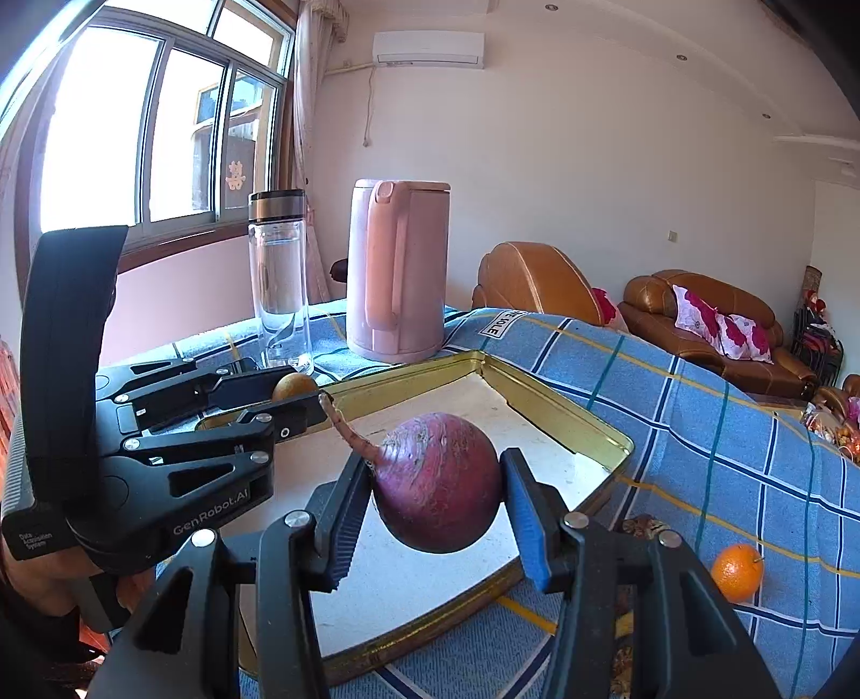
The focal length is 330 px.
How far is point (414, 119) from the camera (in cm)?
188.5
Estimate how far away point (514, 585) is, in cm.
16.3
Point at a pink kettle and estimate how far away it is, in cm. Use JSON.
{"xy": [398, 232], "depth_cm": 30.9}
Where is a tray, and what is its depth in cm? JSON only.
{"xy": [571, 450], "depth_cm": 27.2}
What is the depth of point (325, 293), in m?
2.31
